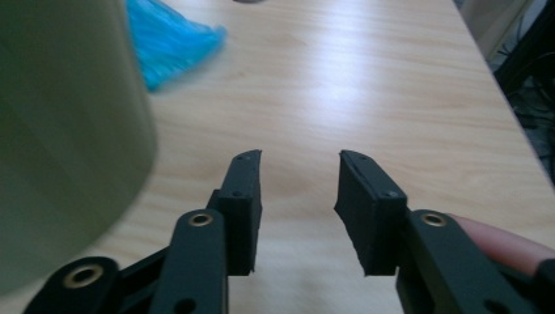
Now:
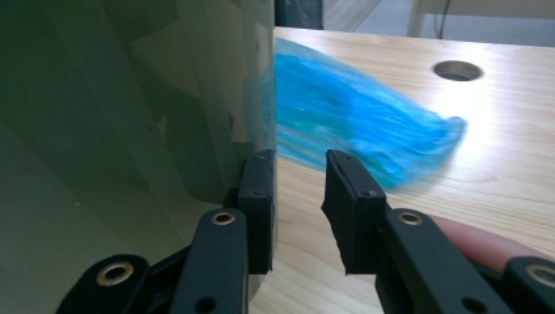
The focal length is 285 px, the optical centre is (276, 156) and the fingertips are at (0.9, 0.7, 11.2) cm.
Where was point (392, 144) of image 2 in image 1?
[150, 51]
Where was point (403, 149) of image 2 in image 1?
[162, 55]
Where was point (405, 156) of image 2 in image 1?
[163, 61]
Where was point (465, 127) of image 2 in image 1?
[225, 35]
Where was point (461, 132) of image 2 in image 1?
[219, 39]
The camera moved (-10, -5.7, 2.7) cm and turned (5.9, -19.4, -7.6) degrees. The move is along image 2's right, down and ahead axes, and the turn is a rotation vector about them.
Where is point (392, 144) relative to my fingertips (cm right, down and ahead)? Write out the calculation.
In image 1: (150, 51)
Lens distortion: small
Without the rotation = (150, 51) rotated by (-5.9, 19.4, 7.6) degrees = (267, 82)
Shift in x = 267 - 392 = -125 px
Pixels from centre = 267 - 276 = -9 px
Depth = (focal length * move right - pixels from centre * move ahead) / shift = (285 * (-10) - (-9) * 2.7) / (-125) = (-2850 - (-24.3)) / (-125) = -2825.7 / (-125) = 22.6 cm
Right of the camera = (x - centre x) * depth / focal length = (392 - 276) * 22.6 / 285 = 9.2 cm
Down from the camera = (y - centre y) * depth / focal length = (144 - 156) * 22.6 / 285 = -1.0 cm
From the fingertips = (right, down, depth) - fingertips = (9.2, -1.0, 22.6) - (0.9, 0.7, 11.2) = (8.3, -1.7, 11.4) cm
Between the fingers? no
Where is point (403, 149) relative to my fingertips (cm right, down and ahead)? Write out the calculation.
In image 1: (162, 55)
Lens distortion: small
Without the rotation = (162, 55) rotated by (-5.9, 19.4, 7.6) degrees = (277, 86)
Shift in x = 277 - 403 = -126 px
Pixels from centre = 277 - 276 = 1 px
Depth = (focal length * move right - pixels from centre * move ahead) / shift = (285 * (-10) - 1 * 2.7) / (-126) = (-2850 - 2.7) / (-126) = -2852.7 / (-126) = 22.6 cm
Right of the camera = (x - centre x) * depth / focal length = (403 - 276) * 22.6 / 285 = 10.1 cm
Down from the camera = (y - centre y) * depth / focal length = (149 - 156) * 22.6 / 285 = -0.6 cm
From the fingertips = (right, down, depth) - fingertips = (10.1, -0.6, 22.6) - (0.9, 0.7, 11.2) = (9.2, -1.3, 11.4) cm
Between the fingers? no
